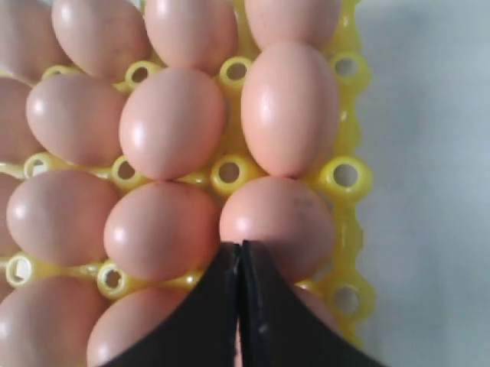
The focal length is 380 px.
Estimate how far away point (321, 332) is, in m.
0.07
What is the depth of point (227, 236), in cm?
13.3
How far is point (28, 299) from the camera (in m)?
0.15
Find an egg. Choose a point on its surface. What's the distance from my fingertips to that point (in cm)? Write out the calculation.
Where the fingertips would meet: at (242, 267), depth ≈ 12.0 cm
Egg: at (289, 97), depth ≈ 13.6 cm
Forward = object depth - fingertip depth = 13.6 - 12.0 = 1.6 cm
Right of the fingertips ≈ 1.7 cm
Down from the fingertips ≈ -5.7 cm
Distance = sqrt(forward^2 + right^2 + down^2) = sqrt(1.6^2 + 1.7^2 + (-5.7)^2) = 6.2 cm
